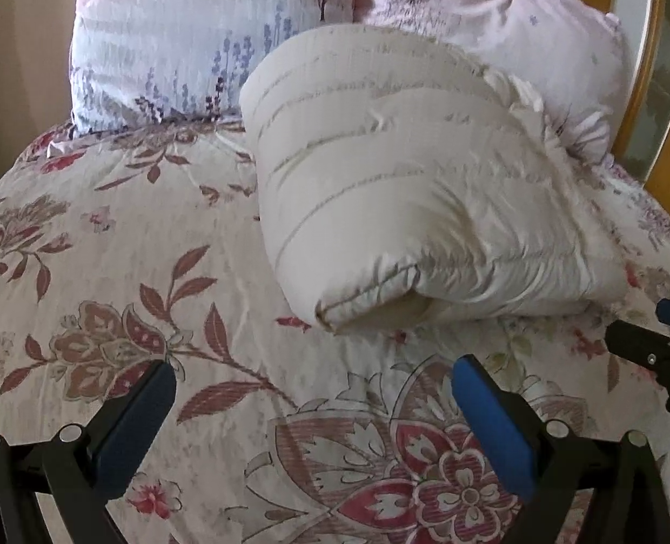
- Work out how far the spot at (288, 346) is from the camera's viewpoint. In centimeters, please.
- Around 16.6 cm
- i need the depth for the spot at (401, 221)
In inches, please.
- Around 4.7 in
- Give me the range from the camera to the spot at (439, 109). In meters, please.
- Around 0.169 m
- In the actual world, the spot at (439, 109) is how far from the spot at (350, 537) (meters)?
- Around 0.217 m
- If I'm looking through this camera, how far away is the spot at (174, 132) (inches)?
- Around 12.7 in
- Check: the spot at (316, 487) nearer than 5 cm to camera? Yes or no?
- No
